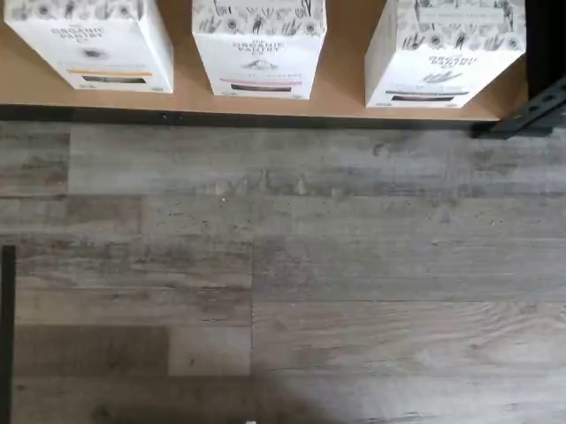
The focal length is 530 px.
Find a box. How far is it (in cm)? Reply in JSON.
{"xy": [104, 44], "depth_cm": 52.7}
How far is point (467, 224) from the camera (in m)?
0.732
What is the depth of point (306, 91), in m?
0.640
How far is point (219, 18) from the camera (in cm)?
48.6
